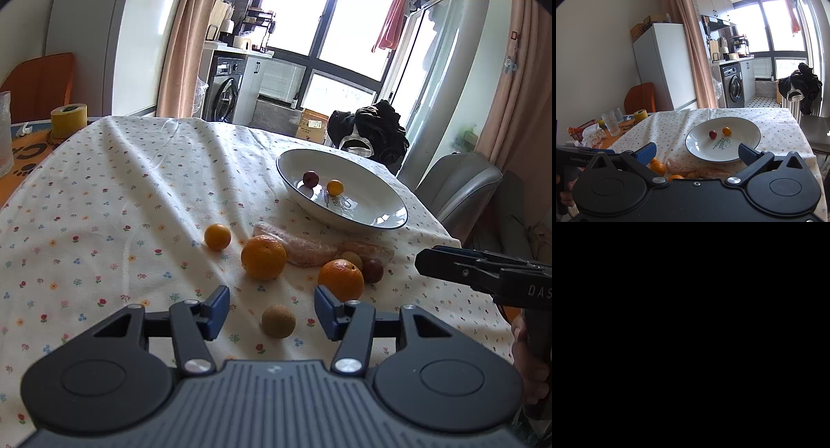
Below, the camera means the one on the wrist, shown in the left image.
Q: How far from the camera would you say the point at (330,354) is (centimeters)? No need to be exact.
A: Approximately 19 centimeters.
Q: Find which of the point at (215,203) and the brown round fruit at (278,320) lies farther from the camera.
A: The point at (215,203).
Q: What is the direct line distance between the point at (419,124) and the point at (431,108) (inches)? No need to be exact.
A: Approximately 10 inches.
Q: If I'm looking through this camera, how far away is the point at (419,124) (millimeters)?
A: Approximately 1322 millimeters.
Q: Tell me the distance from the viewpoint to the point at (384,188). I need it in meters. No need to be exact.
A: Approximately 0.40 meters.
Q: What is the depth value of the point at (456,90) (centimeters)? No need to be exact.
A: Approximately 94 centimeters.
